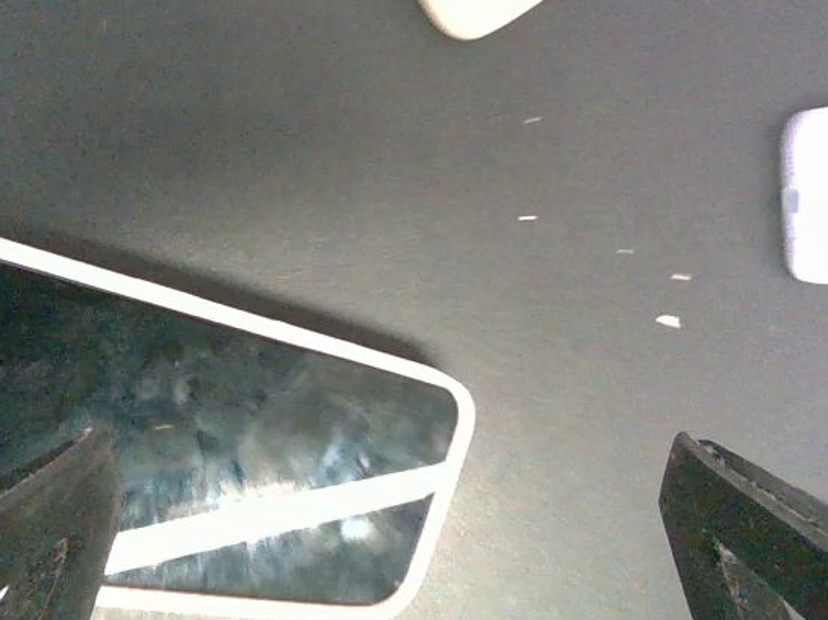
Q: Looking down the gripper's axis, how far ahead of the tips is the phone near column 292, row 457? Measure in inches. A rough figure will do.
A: 2 in
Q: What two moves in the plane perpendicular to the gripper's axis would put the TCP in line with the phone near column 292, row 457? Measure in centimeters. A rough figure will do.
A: 3 cm left / 4 cm down
